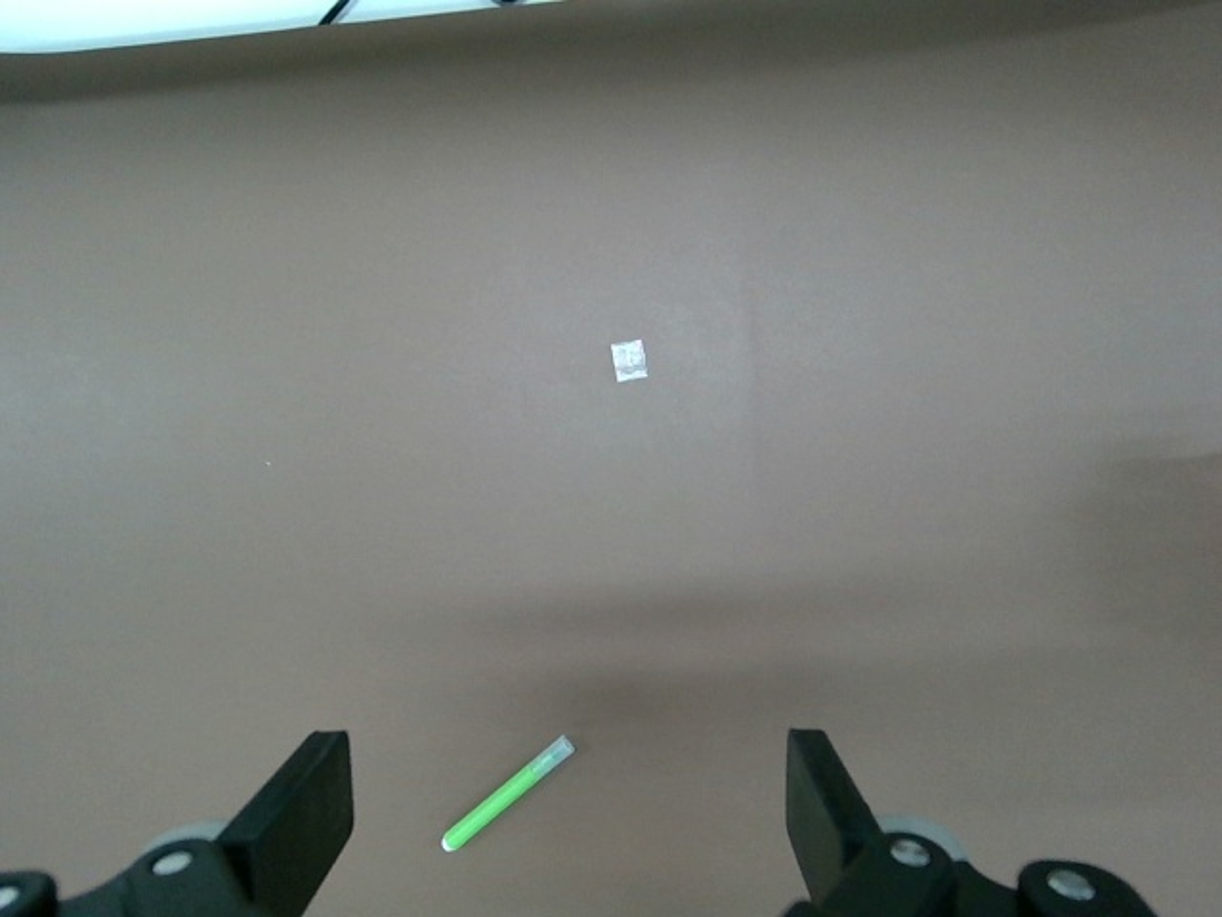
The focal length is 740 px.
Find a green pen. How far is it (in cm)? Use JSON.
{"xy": [516, 788], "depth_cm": 58.2}
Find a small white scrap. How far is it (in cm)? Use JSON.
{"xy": [625, 354], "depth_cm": 57.1}
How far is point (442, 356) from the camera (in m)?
0.583
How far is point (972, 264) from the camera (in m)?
0.547
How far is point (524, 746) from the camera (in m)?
0.591
